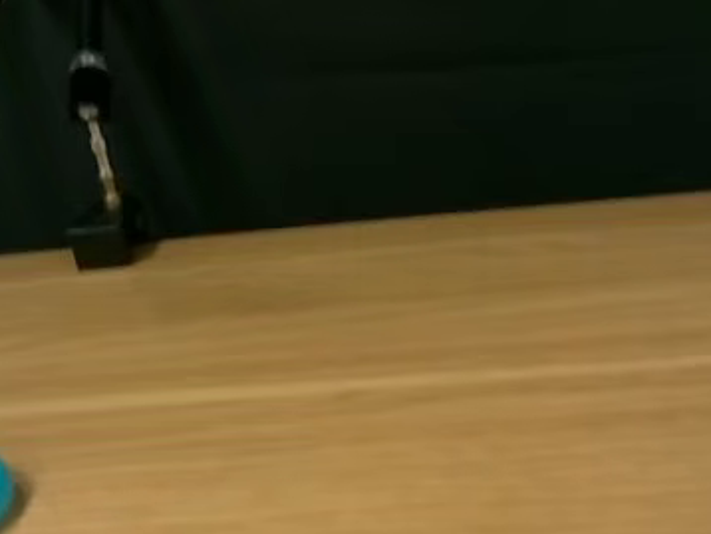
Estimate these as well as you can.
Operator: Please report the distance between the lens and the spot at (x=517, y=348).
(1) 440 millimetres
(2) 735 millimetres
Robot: 1
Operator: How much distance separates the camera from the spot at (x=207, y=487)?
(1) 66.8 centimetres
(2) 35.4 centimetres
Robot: 2
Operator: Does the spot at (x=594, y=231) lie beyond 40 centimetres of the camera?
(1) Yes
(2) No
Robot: 1
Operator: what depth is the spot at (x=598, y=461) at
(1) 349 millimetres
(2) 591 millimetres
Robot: 1
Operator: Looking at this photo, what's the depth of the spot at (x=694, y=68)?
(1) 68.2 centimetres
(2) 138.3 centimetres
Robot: 1
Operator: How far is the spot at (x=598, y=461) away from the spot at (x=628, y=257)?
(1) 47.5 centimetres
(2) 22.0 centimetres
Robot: 2
